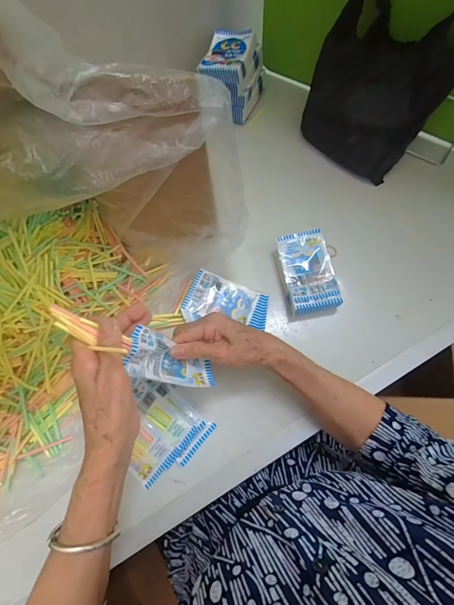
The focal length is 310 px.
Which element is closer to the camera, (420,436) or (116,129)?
(116,129)

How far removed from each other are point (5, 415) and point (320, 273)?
1.495ft

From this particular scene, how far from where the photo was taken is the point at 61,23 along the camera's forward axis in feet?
1.973

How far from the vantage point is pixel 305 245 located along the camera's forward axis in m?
0.452

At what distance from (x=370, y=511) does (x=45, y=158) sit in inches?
15.19

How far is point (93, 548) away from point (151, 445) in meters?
0.129

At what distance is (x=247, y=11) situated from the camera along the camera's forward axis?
0.512 meters

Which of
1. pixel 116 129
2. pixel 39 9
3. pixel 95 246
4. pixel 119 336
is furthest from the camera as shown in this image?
pixel 39 9

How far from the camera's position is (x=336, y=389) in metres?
0.349

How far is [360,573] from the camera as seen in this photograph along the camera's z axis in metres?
0.220

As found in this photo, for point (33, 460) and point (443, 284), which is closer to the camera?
point (33, 460)

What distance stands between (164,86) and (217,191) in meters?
0.148

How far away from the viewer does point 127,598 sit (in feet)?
2.063

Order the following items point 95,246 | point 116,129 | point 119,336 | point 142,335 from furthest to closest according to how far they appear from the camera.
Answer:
point 95,246 → point 142,335 → point 119,336 → point 116,129

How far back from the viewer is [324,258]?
0.442 meters

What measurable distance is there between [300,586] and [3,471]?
0.360m

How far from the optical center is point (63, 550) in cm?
25.0

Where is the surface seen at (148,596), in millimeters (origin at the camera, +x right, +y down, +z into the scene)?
(-162, 609, 636)

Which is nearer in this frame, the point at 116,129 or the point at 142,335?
the point at 116,129

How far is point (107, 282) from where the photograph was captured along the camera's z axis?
17.69 inches

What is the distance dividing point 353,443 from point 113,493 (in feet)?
0.851

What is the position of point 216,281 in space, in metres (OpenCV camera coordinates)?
(-0.015, -0.031, 0.457)

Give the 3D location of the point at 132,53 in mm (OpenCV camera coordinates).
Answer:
(-191, -501, 620)
